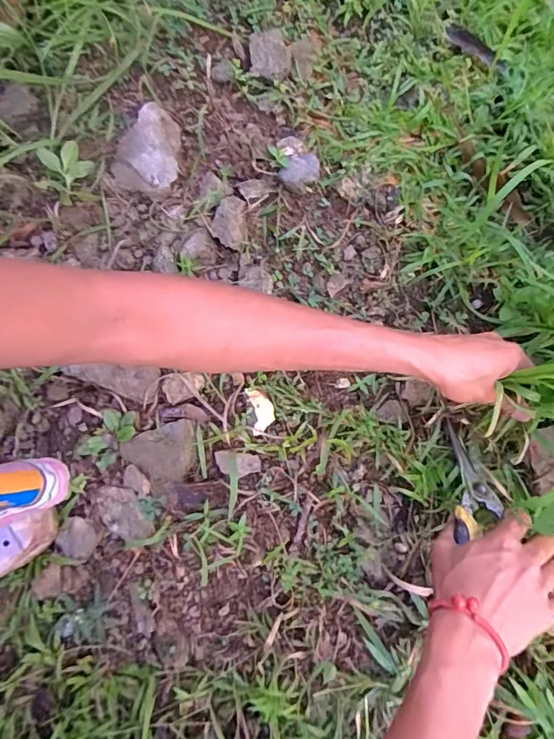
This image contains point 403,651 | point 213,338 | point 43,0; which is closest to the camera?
point 213,338

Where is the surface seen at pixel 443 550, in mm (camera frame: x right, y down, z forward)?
(138, 148, 391)

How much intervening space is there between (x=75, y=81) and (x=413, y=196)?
1.443 ft

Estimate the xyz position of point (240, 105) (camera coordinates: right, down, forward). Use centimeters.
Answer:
(-4.5, -32.9, 57.4)

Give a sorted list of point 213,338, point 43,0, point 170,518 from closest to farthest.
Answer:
point 213,338 → point 170,518 → point 43,0

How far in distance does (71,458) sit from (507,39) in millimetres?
714

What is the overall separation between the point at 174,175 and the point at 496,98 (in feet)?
1.269

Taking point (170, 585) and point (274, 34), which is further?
point (274, 34)

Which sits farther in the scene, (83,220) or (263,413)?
(83,220)

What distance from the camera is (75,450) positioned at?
532 millimetres

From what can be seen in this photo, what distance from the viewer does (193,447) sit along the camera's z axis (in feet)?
1.680

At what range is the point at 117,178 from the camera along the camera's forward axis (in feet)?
1.847

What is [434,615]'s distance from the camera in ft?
1.147

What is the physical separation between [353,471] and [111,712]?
0.334 metres

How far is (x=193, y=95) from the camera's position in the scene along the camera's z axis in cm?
58.3

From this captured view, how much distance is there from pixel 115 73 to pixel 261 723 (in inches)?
29.45

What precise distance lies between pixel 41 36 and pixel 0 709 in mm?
748

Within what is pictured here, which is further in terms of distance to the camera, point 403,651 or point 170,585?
point 170,585

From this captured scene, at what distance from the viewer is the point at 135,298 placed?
1.042ft

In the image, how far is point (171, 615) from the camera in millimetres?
510

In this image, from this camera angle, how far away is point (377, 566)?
1.558 ft

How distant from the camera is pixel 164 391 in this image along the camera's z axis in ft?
1.710

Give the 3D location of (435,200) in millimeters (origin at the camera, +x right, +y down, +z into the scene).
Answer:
(179, -191, 514)
